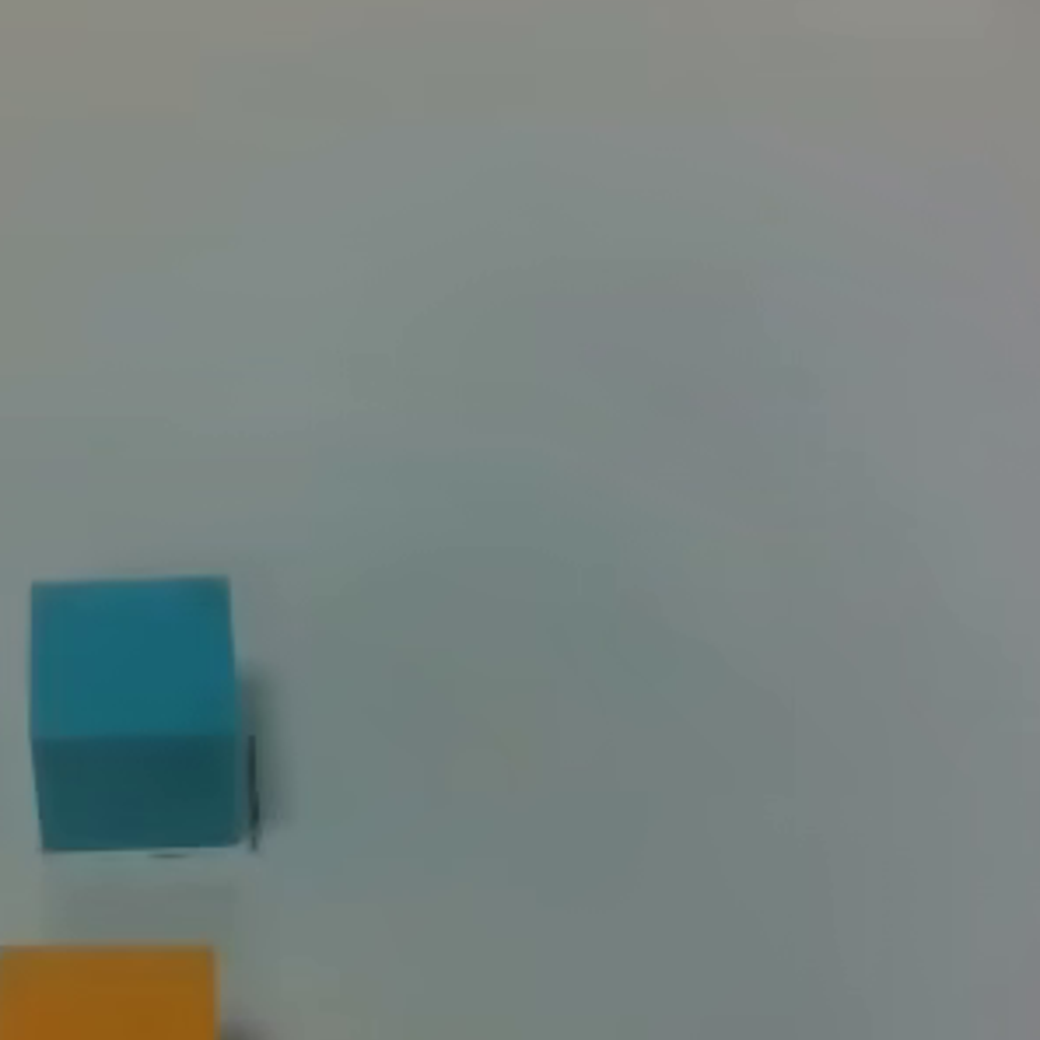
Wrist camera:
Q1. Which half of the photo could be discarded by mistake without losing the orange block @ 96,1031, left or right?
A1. right

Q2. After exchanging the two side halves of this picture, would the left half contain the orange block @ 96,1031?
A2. no

